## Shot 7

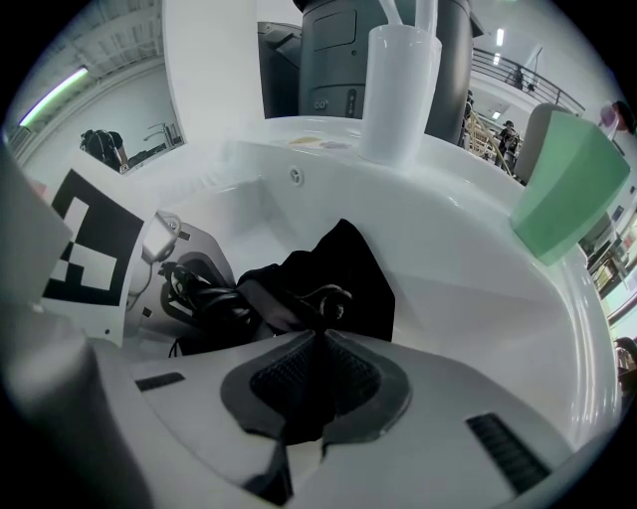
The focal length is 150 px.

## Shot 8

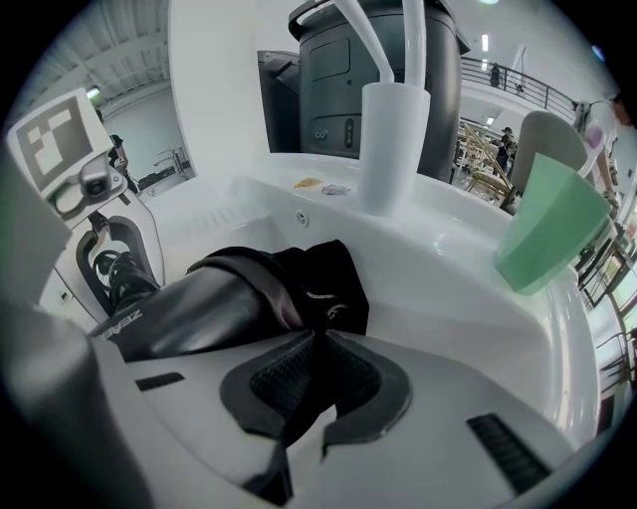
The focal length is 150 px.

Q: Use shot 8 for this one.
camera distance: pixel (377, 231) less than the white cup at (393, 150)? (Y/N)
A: N
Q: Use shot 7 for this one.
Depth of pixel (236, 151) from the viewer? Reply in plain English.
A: The z-distance from the camera to pixel (236, 151) is 25.5 centimetres.
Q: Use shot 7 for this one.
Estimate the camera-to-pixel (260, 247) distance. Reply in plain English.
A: The camera is separated from pixel (260, 247) by 24.3 centimetres.
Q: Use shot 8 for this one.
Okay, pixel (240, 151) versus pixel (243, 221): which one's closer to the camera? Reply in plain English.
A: Of pixel (243, 221) and pixel (240, 151), the one nearer the lens is pixel (243, 221).
